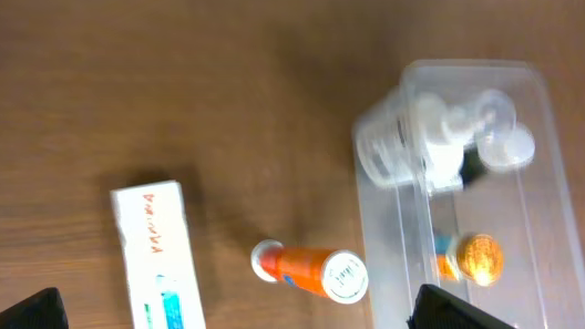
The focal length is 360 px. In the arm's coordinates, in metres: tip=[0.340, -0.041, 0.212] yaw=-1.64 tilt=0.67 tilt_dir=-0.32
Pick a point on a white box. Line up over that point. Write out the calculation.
White box: at (149, 206)
Spot straight below the gripper: (193, 266)
Error right in the image ≈ -0.036 m
Error up in the image ≈ 0.046 m
Image right, in the arm's axes = (cos(yaw), sin(yaw)) = (cos(-1.64), sin(-1.64)) = (-0.069, -0.998)
Image up, in the arm's axes = (-sin(yaw), cos(yaw)) = (0.998, -0.069)
Move = error right * image right + error up * image up = -0.036 * (-0.069, -0.998) + 0.046 * (0.998, -0.069) = (0.048, 0.033) m
New position = tip + move = (0.340, -0.041) + (0.048, 0.033) = (0.388, -0.008) m
Length of the move = sqrt(0.048^2 + 0.033^2) = 0.058 m
Lined up before moving (within 0.02 m)? 0.058 >= 0.02, so no
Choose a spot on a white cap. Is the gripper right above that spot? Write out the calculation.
White cap: at (505, 151)
Spot straight below the gripper: (193, 266)
Error right in the image ≈ 0.212 m
Error up in the image ≈ 0.084 m
Image right, in the arm's axes = (cos(yaw), sin(yaw)) = (cos(-1.64), sin(-1.64)) = (-0.069, -0.998)
Image up, in the arm's axes = (-sin(yaw), cos(yaw)) = (0.998, -0.069)
Move = error right * image right + error up * image up = 0.212 * (-0.069, -0.998) + 0.084 * (0.998, -0.069) = (0.069, -0.217) m
New position = tip + move = (0.340, -0.041) + (0.069, -0.217) = (0.409, -0.258) m
Length of the move = sqrt(0.069^2 + (-0.217)^2) = 0.228 m
Lined up (within 0.02 m)? 0.228 >= 0.02, so no
